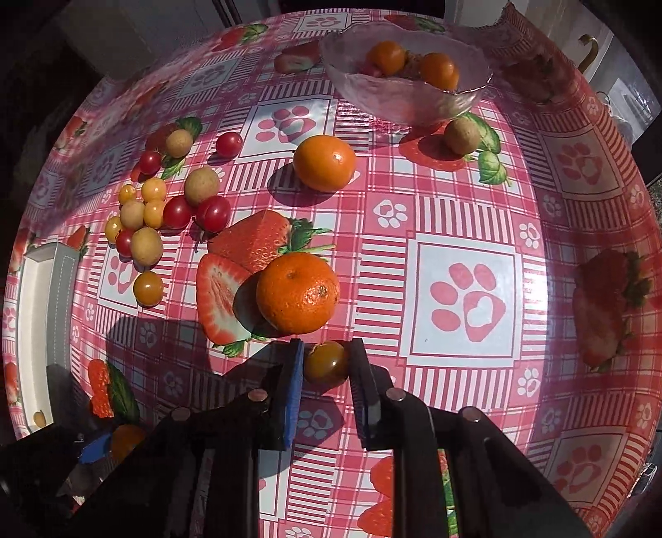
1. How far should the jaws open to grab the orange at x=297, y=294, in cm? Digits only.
3.8
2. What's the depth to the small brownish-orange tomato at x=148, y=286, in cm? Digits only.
13.8
